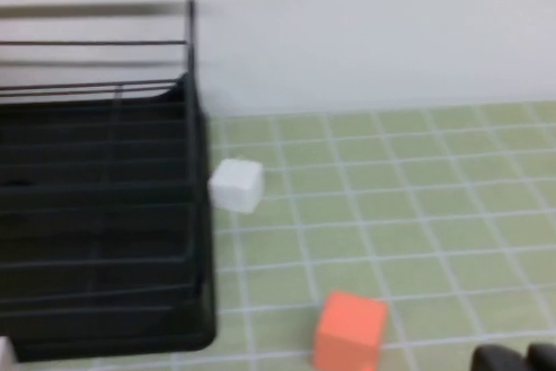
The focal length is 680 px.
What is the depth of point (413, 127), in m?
0.635
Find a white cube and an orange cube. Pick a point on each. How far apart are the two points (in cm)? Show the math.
White cube: pixel (236, 183), depth ~ 51.7 cm
Orange cube: pixel (350, 335), depth ~ 38.5 cm
Gap in the image plane ~ 11.3 cm
Depth gap = 51.7 - 38.5 = 13.2 cm
Straight-line distance = sqrt(gap in the image plane**2 + depth gap**2) = sqrt(11.3**2 + 13.2**2) = 17.4 cm
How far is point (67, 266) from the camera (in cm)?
44.4
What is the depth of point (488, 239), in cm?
51.4
